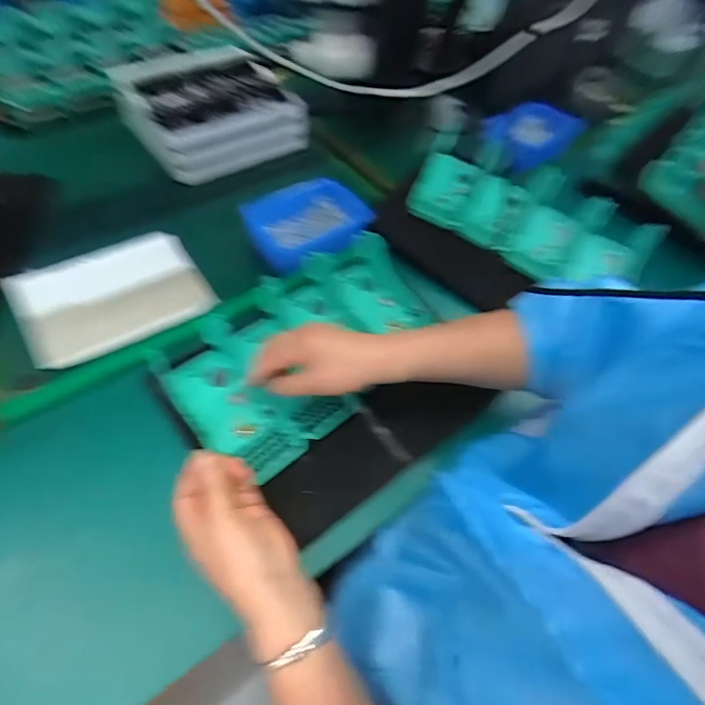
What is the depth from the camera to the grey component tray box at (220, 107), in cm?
71.8
